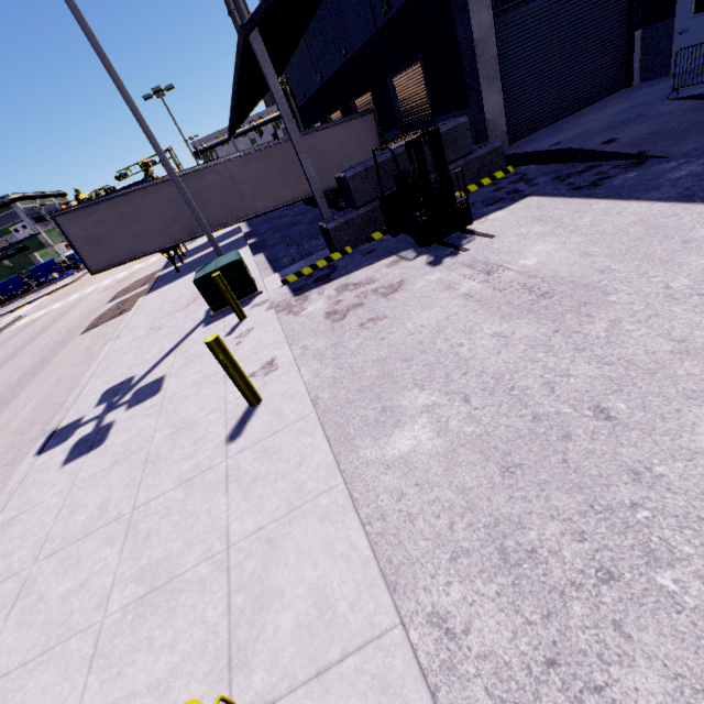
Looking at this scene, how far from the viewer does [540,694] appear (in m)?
1.97

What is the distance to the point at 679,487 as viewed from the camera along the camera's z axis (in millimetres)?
2512

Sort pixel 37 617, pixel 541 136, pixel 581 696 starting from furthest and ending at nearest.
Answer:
pixel 541 136, pixel 37 617, pixel 581 696

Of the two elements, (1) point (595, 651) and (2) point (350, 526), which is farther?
(2) point (350, 526)

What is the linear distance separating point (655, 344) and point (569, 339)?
76 centimetres

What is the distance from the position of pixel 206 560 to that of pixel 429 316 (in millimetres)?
4331

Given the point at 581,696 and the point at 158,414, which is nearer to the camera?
the point at 581,696

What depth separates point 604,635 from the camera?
2061 millimetres

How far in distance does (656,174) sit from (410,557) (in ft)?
27.4

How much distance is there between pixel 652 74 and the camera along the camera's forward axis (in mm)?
11680

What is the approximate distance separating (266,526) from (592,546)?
2672mm

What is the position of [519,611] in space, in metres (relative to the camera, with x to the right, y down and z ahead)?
(1.09, 1.69, 2.29)

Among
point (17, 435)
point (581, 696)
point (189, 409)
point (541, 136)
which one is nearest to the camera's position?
point (581, 696)

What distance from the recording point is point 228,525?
3.56m

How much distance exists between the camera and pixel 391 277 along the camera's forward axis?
24.6ft

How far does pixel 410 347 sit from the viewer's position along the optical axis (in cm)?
515

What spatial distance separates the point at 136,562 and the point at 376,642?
107 inches

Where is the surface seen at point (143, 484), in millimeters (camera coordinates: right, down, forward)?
(-2741, 1743, 4629)

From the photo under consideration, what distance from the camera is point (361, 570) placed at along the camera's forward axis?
8.93ft

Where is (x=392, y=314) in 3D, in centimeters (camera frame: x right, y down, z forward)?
(70, -67, 618)

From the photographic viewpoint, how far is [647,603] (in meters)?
2.10

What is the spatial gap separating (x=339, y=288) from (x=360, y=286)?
1.95 feet

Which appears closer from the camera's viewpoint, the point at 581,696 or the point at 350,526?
the point at 581,696
